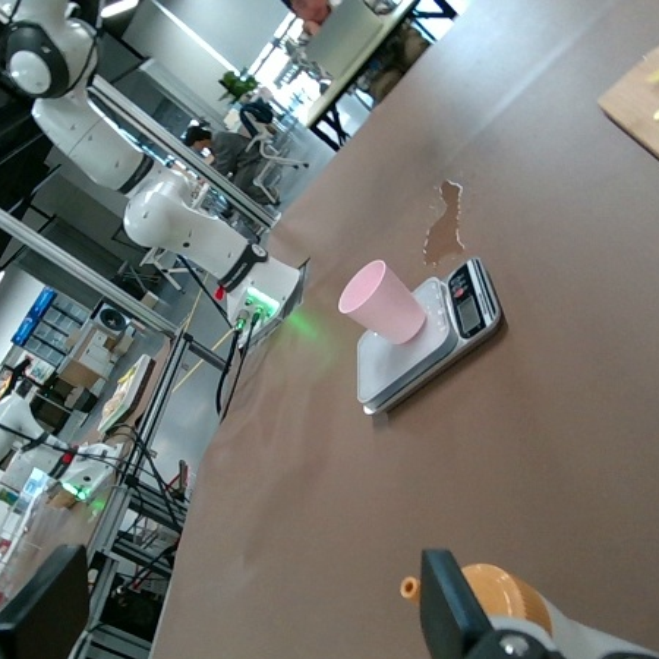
(1) Sweeping your gaze up the frame from its lower edge, which would you notice first, the orange cap located at x=503, y=593 or the cup?
Solution: the orange cap
(2) Cropping in from just one edge, from which edge, bottom or top, would the cup survive longer than the orange cap located at x=503, y=593?
Solution: bottom
(3) If a grayscale depth render shows close things white and distant things black, which would be blacker, the orange cap located at x=503, y=593 or the cup?
Solution: the cup
